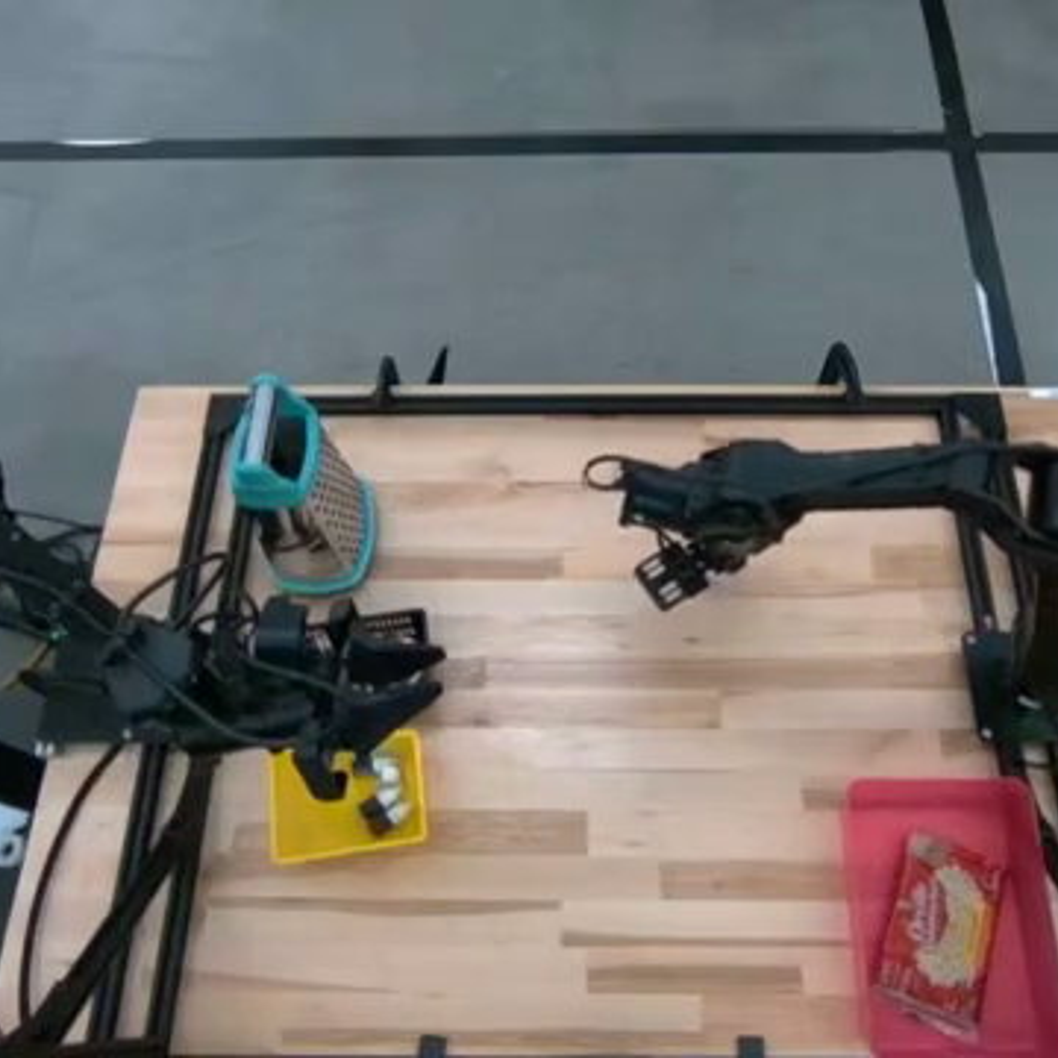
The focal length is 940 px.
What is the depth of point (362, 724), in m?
0.698
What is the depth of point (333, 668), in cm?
72.7
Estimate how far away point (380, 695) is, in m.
0.691
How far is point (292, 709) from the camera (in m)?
0.698
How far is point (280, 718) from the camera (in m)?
0.699
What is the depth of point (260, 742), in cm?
71.1
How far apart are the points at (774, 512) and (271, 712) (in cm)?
43.0
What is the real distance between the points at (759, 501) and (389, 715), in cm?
34.2
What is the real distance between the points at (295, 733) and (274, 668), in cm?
5.4
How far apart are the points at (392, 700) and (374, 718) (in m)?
0.022
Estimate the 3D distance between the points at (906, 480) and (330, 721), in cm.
46.4
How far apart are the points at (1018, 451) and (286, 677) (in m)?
0.573
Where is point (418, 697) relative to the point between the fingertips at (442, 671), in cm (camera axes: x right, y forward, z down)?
-1.4, -2.3, 1.6
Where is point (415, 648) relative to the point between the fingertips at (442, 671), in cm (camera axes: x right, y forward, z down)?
-2.3, 1.6, -1.6
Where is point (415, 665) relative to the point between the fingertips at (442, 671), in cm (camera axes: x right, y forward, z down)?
-2.5, 2.3, -0.1
